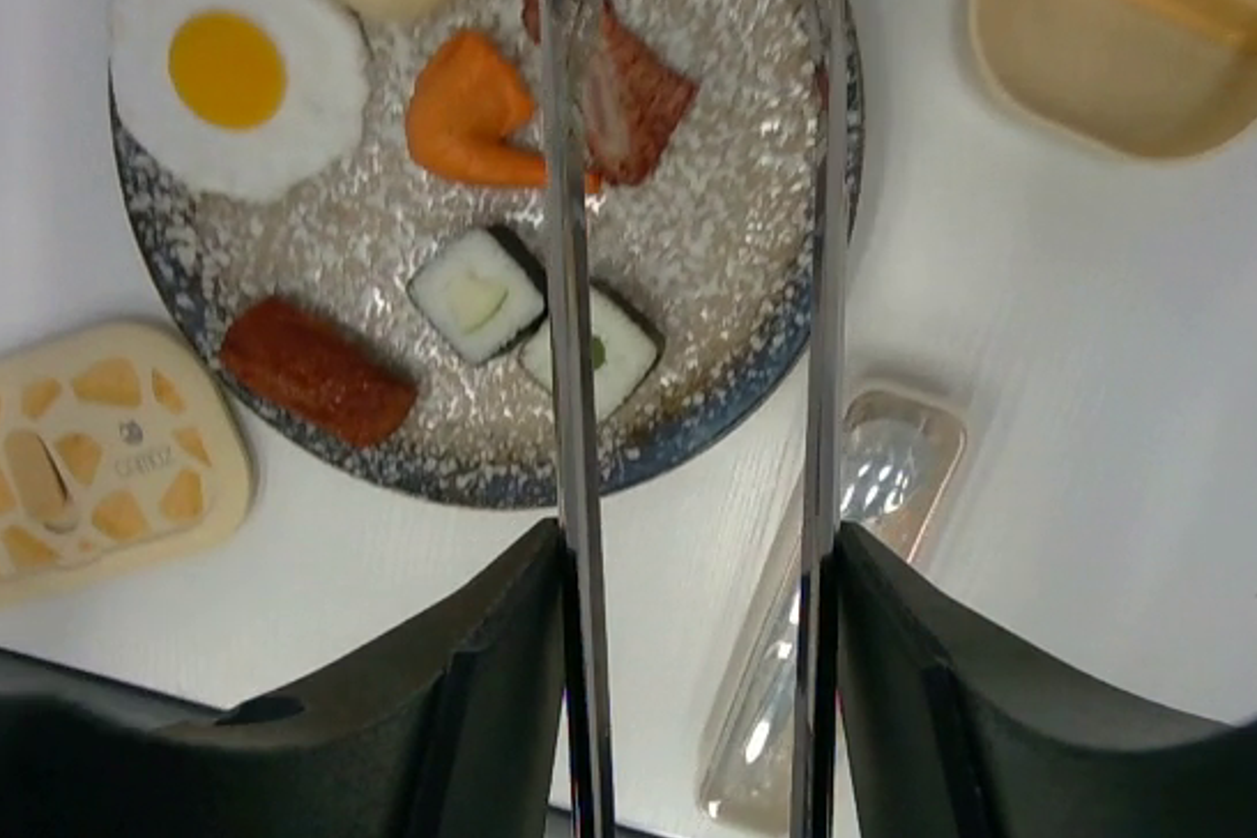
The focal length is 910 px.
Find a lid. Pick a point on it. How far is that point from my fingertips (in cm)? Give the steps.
Where the fingertips would meet: at (698, 542), depth ≈ 14.9 cm
Lid: at (90, 456), depth ≈ 37.9 cm
Forward = object depth - fingertip depth = 37.9 - 14.9 = 23.0 cm
Right of the fingertips ≈ -26.1 cm
Down from the fingertips ≈ -0.5 cm
Straight-line distance = √(forward² + right² + down²) = √(23.0² + (-26.1)² + (-0.5)²) = 34.8 cm
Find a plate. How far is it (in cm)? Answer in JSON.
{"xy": [309, 231], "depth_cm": 34.5}
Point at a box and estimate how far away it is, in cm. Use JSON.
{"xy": [1138, 81], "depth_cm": 30.8}
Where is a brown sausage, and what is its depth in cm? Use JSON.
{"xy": [318, 371], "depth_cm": 34.0}
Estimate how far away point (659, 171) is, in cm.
32.7
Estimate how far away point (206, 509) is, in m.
0.382
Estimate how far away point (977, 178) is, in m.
0.325
